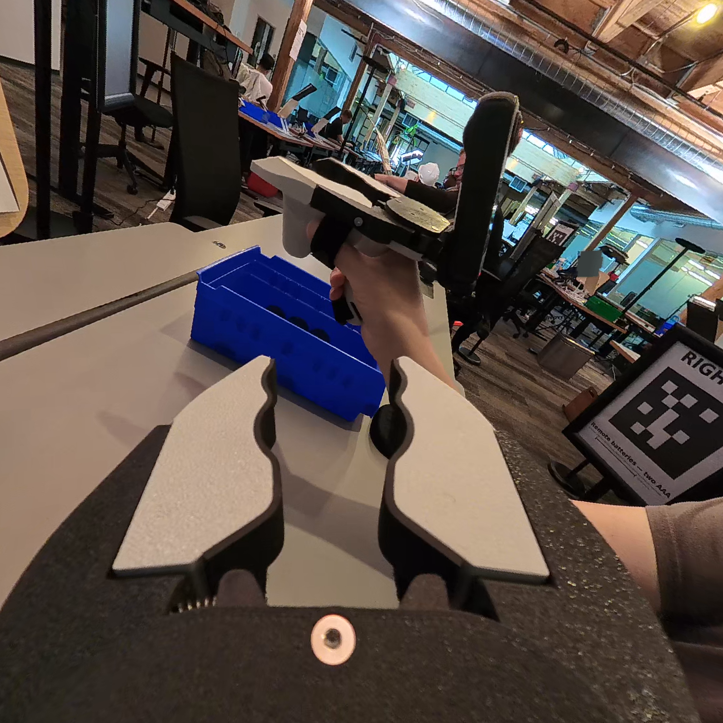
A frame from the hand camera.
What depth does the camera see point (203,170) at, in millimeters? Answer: 1299
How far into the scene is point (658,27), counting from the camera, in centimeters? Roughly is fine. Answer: 450
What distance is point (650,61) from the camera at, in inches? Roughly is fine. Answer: 191
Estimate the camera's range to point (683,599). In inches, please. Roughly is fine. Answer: 13
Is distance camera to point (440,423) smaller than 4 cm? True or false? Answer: false
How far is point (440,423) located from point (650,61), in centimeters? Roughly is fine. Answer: 686
